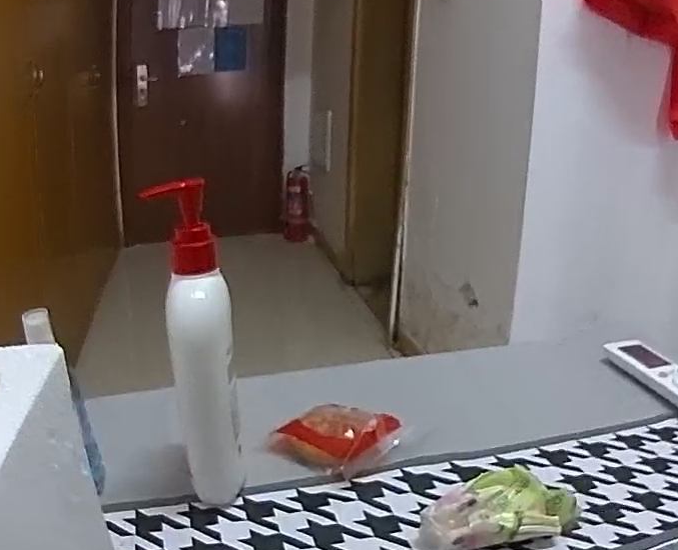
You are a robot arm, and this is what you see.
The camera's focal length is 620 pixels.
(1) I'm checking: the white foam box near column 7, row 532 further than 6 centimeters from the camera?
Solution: yes
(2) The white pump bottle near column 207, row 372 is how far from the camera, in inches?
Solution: Looks like 13.6 inches.
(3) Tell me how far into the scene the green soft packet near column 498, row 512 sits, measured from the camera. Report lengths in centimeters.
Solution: Maybe 32.1 centimeters.
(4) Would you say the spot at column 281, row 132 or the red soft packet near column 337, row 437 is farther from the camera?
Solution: The spot at column 281, row 132 is further away.
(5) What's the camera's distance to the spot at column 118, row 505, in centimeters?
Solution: 36.9 centimeters or so.
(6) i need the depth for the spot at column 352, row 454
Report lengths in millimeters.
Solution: 394 millimeters, roughly.
